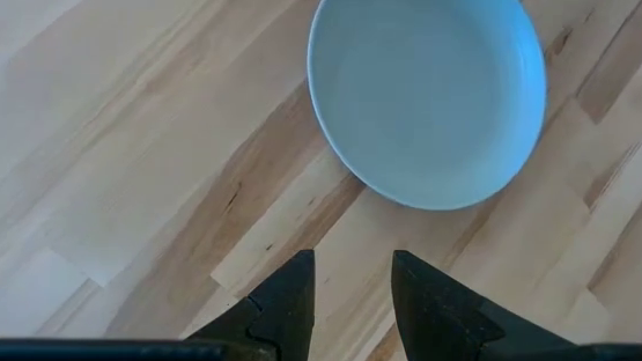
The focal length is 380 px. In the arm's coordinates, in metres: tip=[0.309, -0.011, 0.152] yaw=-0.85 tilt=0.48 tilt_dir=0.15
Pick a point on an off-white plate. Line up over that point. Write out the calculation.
Off-white plate: at (426, 66)
Where the gripper would land: (276, 241)
Gap right in the picture ≈ 0.117 m
Gap up in the picture ≈ 0.138 m
Picture right, in the arm's axes = (cos(yaw), sin(yaw)) = (cos(-0.85), sin(-0.85)) = (0.660, -0.751)
Picture up, in the arm's axes = (-sin(yaw), cos(yaw)) = (0.751, 0.660)
Move = gap right × picture right + gap up × picture up = 0.117 × (0.660, -0.751) + 0.138 × (0.751, 0.660) = (0.181, 0.003) m
Goal = tip + move = (0.309, -0.011) + (0.181, 0.003) = (0.490, -0.008) m
Length of the move = √(0.181² + 0.003²) = 0.181 m
Lined up already (within 0.02 m)? 0.181 ≥ 0.02, so no
